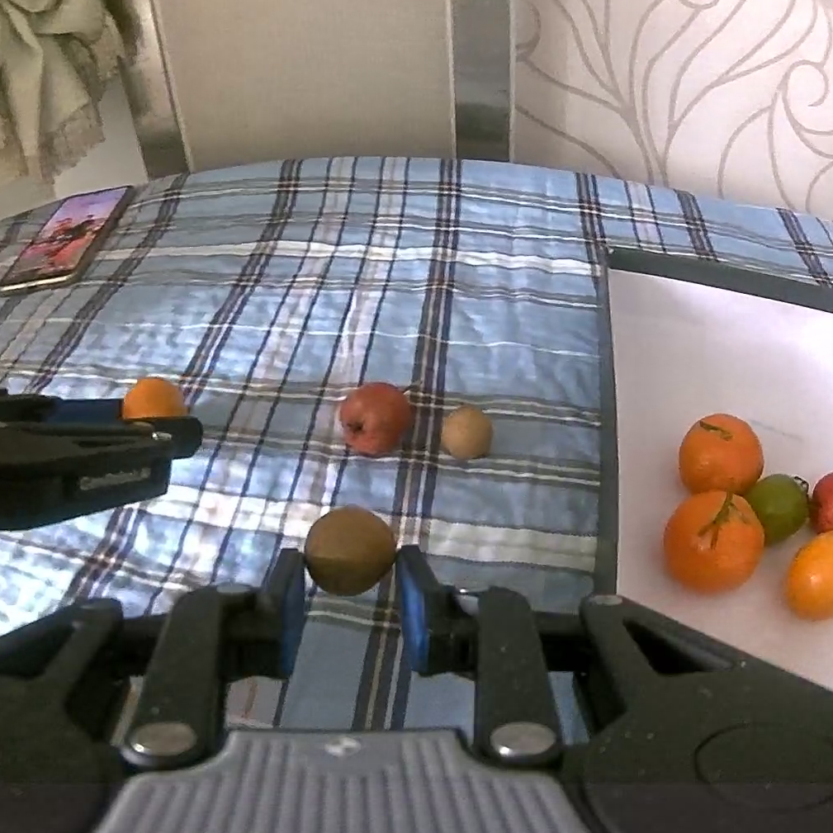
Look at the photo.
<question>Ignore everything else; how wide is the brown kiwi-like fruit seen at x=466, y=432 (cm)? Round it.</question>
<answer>2</answer>
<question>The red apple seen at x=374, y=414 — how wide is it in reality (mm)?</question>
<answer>31</answer>
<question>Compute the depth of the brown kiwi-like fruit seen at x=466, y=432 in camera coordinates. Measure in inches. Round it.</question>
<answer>10</answer>
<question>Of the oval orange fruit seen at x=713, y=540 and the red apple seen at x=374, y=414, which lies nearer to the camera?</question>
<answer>oval orange fruit</answer>
